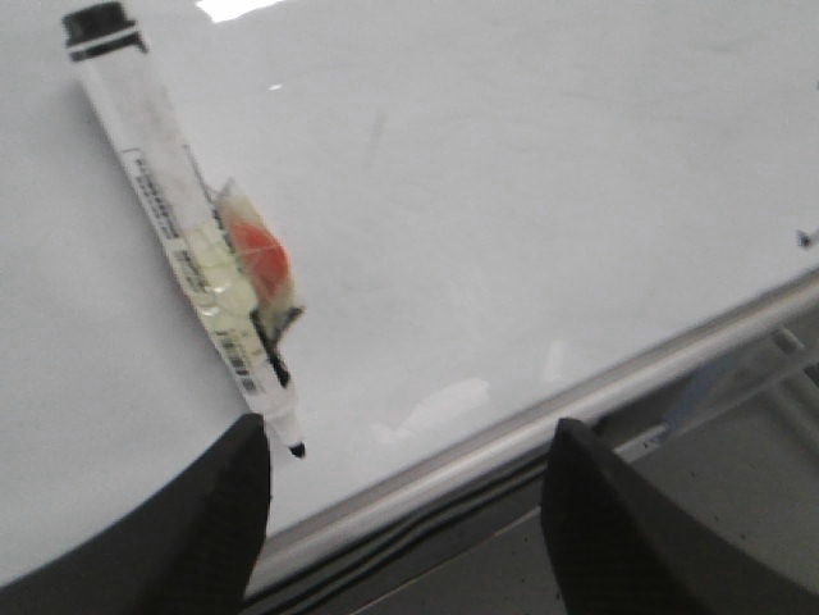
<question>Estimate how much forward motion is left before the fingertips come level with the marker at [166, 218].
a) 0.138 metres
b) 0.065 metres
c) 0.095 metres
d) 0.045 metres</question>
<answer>b</answer>
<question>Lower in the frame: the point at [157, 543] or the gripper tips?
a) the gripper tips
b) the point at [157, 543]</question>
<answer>b</answer>
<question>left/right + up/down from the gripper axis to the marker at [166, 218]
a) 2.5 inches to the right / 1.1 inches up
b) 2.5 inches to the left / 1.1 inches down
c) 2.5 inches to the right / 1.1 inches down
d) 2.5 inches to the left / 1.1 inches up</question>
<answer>d</answer>
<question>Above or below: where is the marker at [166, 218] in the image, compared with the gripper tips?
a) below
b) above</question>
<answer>b</answer>
